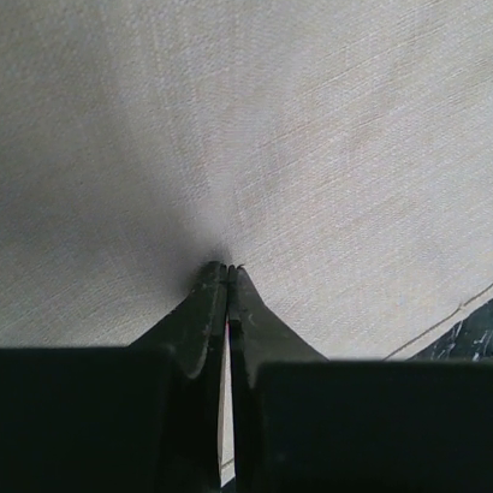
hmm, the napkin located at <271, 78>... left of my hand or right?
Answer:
right
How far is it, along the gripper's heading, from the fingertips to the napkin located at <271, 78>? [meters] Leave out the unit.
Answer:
0.029
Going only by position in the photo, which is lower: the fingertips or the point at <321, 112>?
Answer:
the fingertips
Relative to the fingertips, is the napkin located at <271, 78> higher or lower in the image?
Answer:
higher
